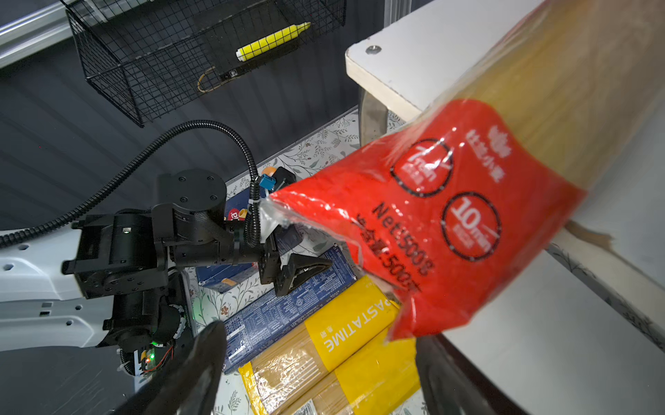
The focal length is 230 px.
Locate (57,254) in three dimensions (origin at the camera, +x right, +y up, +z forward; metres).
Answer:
(-0.249, -0.044, 0.219)

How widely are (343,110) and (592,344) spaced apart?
660 millimetres

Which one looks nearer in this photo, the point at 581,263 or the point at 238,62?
the point at 581,263

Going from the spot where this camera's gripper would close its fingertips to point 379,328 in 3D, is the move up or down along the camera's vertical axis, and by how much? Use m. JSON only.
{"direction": "down", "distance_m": 0.135}

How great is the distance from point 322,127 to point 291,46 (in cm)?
32.7

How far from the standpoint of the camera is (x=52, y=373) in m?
0.471

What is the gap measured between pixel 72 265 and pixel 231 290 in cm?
28.7

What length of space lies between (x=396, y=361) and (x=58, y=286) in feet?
1.328

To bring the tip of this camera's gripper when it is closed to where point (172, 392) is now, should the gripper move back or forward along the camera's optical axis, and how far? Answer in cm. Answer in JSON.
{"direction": "back", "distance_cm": 3.2}

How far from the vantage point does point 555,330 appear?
29.6 cm

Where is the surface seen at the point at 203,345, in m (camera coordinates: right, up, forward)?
(-0.040, -0.045, 0.079)

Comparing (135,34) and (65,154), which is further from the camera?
(65,154)

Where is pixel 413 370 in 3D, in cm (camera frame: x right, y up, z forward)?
(13.0, -22.3, 33.3)

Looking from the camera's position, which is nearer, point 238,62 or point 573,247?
point 573,247

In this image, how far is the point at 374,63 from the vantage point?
0.178m

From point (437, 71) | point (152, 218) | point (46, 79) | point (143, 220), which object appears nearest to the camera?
point (437, 71)

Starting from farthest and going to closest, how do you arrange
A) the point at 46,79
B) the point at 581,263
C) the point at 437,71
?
the point at 46,79 > the point at 437,71 > the point at 581,263

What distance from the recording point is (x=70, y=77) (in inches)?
15.11

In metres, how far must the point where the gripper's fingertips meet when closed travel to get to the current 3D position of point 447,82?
0.160

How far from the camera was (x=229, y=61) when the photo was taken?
1.163ft

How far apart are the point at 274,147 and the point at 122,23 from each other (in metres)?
0.377

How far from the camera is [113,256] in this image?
236mm

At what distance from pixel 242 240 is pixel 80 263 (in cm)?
15.4

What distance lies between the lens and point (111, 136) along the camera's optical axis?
0.468 m

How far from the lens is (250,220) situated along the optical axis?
305mm

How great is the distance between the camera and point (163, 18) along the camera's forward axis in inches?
15.24

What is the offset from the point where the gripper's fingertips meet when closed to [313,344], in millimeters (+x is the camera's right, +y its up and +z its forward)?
(-15, -163, 283)
